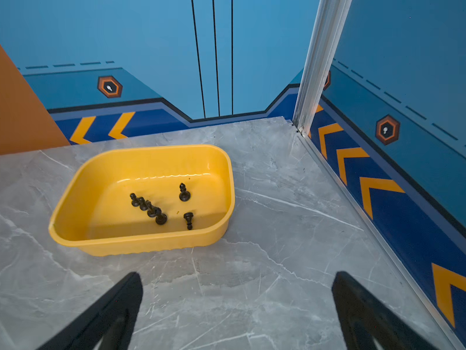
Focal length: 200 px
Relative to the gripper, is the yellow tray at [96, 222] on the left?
yes
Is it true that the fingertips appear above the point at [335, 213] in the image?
no
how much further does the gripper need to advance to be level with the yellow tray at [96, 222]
0.190 metres
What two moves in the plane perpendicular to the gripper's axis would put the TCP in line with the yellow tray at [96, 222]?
left 0.225 metres, down 0.129 metres
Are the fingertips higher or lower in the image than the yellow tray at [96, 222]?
lower
